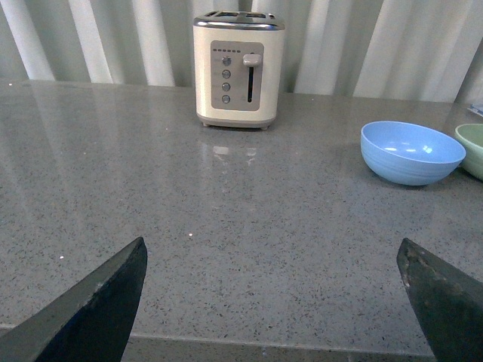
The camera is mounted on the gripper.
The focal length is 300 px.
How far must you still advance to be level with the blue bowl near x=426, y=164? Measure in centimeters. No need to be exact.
24 centimeters
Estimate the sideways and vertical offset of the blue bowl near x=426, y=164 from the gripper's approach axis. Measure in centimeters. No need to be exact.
Right: 21 centimeters, down: 9 centimeters
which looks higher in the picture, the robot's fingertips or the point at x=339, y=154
The point at x=339, y=154
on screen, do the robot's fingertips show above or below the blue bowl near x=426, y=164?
Below
